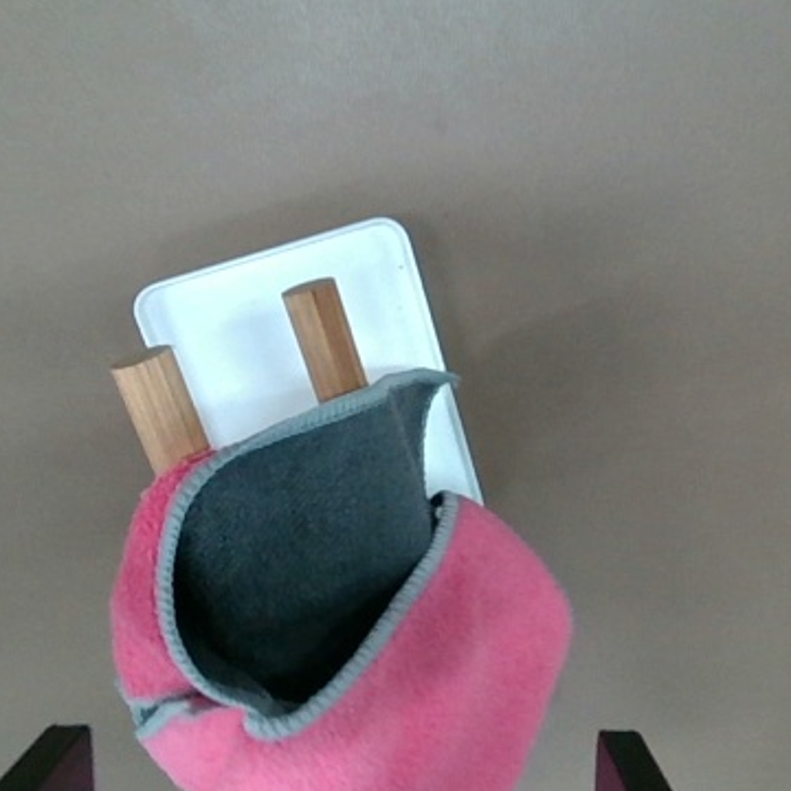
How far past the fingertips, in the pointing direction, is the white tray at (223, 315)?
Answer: ~6.5 inches
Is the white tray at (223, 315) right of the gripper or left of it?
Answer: left
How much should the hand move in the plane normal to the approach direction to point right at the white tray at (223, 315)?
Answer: left: 2.3 inches, up: 3.5 inches
